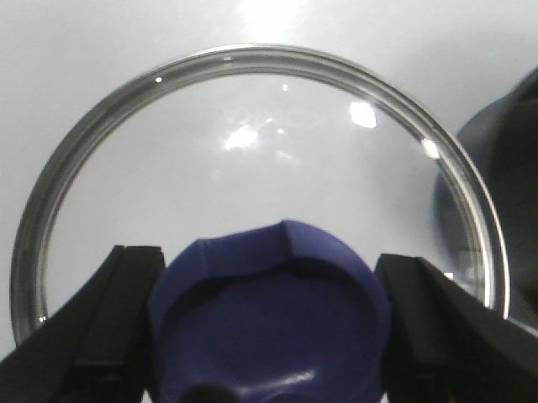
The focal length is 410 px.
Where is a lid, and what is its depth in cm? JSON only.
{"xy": [234, 138], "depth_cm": 29.8}
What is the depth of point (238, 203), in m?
0.29
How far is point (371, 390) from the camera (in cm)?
8.6
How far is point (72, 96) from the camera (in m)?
0.31
